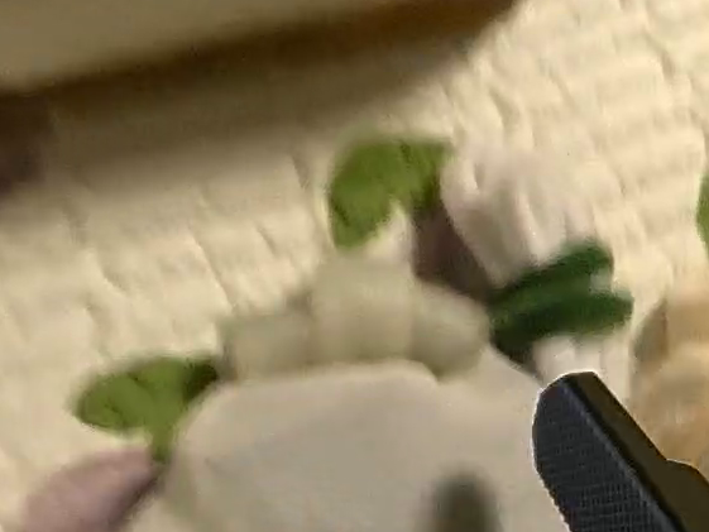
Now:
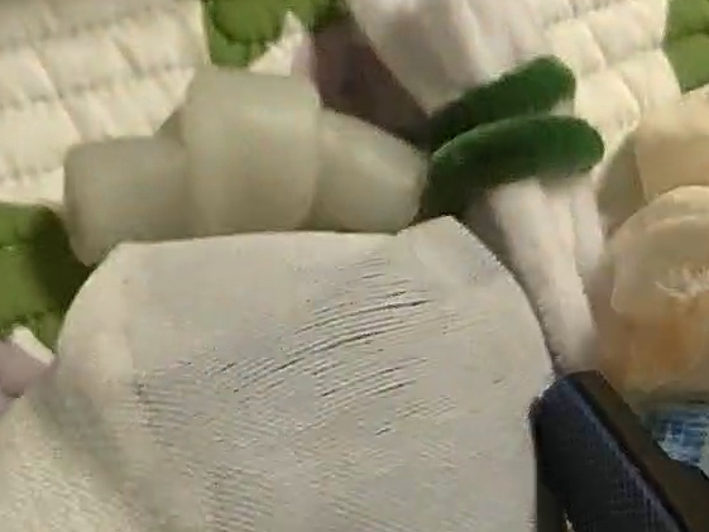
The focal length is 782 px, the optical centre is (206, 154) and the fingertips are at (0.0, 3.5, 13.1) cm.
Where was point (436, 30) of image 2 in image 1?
[503, 223]
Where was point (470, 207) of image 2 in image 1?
[522, 354]
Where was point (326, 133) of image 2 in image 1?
[418, 302]
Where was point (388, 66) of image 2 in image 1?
[468, 245]
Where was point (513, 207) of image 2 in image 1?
[550, 357]
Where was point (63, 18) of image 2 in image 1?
[214, 202]
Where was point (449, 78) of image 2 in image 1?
[510, 262]
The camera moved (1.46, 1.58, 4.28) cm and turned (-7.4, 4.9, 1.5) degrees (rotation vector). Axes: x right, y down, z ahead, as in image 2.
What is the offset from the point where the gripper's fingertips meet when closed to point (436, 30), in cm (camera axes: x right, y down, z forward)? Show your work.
Same point in image 1: (503, 223)
Lens distortion: too large to triangulate
Estimated depth ≈ 13.9 cm
Right of the camera ≈ 4.3 cm
Down from the camera ≈ -2.3 cm
From the fingertips = (right, down, depth) - fingertips = (4.3, -2.3, 13.9) - (0.0, 3.5, 13.1) = (4.3, -5.8, 0.8) cm
Between the fingers? no
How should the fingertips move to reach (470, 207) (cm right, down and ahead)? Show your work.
Same point in image 1: (522, 354)
Lens distortion: too large to triangulate
Estimated depth ≈ 12.7 cm
Right of the camera ≈ 4.5 cm
Down from the camera ≈ 0.9 cm
From the fingertips = (right, down, depth) - fingertips = (4.5, 0.9, 12.7) - (0.0, 3.5, 13.1) = (4.5, -2.6, -0.4) cm
Between the fingers? no
